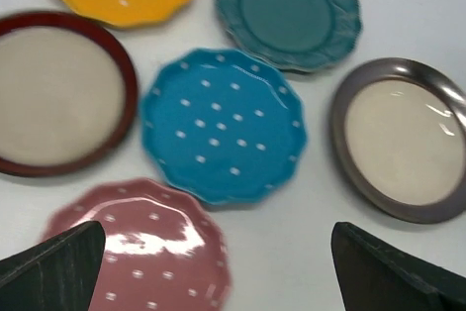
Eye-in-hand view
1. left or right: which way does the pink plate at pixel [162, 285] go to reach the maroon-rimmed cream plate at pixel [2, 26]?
left
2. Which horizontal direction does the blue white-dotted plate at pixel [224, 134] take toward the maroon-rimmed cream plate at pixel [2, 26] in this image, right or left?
left
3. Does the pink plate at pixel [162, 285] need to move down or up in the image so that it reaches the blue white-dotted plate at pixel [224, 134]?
up
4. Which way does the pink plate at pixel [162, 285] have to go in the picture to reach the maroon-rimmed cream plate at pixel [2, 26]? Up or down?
up
